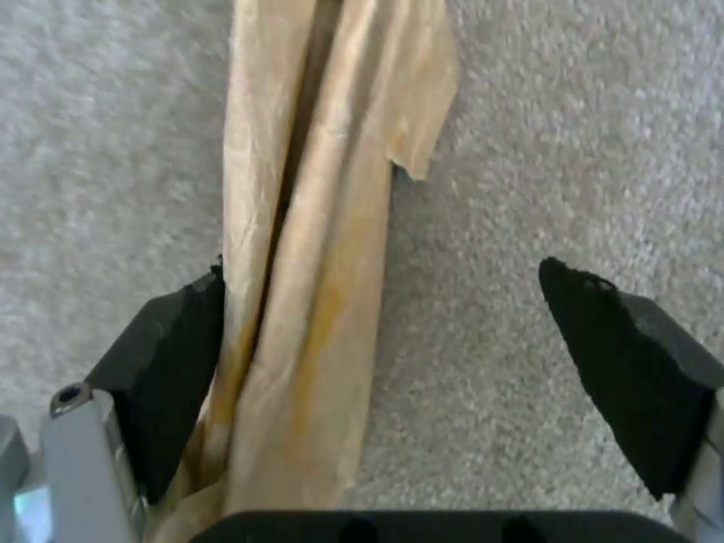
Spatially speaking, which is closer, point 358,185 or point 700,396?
point 700,396

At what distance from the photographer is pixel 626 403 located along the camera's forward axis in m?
0.090

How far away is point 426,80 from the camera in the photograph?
0.420ft

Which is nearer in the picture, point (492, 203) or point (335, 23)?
point (335, 23)

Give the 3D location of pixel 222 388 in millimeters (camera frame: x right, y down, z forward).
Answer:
(-41, 25, 105)

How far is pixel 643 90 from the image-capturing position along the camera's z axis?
0.461ft

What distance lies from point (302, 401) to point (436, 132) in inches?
3.45

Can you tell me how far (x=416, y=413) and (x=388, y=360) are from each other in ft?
0.063

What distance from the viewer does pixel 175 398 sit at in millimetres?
87

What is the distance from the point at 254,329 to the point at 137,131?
86 mm

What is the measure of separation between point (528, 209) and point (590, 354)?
0.174 ft

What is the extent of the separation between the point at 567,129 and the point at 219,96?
0.134 m

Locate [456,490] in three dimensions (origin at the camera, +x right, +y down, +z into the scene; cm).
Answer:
(3.5, 6.3, 14.3)

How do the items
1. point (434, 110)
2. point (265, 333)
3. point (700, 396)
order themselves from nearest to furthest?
point (700, 396) < point (265, 333) < point (434, 110)

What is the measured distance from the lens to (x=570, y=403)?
143 millimetres

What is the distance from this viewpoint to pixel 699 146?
14.1 cm

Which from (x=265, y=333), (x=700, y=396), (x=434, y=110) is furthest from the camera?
(x=434, y=110)

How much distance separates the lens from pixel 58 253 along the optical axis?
14.3cm

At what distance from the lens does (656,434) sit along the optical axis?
8.1 centimetres

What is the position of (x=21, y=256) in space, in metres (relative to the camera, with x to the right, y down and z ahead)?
(-0.135, -0.005, 0.143)

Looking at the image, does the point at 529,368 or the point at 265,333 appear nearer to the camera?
the point at 265,333

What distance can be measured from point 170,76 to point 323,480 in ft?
0.414

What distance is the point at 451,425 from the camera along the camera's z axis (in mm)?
143
